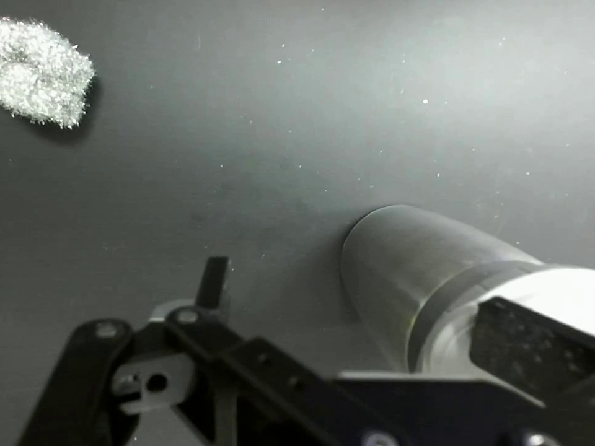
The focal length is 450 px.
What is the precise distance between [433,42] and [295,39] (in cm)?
10.8

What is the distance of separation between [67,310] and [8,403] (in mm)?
108

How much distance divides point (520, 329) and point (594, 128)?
0.311m

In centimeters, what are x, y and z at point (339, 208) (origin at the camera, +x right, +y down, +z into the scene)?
(3.5, -1.2, 38.2)

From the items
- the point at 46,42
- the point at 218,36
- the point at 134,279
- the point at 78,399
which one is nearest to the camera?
the point at 78,399

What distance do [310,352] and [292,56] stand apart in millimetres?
250

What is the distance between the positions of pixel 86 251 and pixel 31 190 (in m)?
0.070

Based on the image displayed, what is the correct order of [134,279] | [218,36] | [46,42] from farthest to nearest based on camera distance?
[134,279]
[218,36]
[46,42]

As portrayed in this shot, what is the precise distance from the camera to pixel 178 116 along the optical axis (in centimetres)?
37.2

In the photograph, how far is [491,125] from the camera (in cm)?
37.4

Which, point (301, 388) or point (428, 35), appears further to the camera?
point (428, 35)

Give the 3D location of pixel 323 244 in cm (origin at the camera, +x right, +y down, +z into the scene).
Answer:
(2.1, 1.8, 38.6)

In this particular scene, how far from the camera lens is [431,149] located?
0.376 m

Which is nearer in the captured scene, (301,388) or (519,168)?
(301,388)

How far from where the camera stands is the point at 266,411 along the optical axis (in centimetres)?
8.3

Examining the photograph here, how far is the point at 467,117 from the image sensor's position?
37.3 centimetres

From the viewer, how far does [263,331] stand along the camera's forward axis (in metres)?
0.396

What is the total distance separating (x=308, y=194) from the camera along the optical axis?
0.381 metres

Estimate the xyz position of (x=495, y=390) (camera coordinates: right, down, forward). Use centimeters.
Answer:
(4.1, 3.5, 9.6)

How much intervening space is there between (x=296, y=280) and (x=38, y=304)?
0.759ft

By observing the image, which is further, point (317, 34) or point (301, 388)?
point (317, 34)

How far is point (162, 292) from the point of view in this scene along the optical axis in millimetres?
391

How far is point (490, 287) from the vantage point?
0.156m
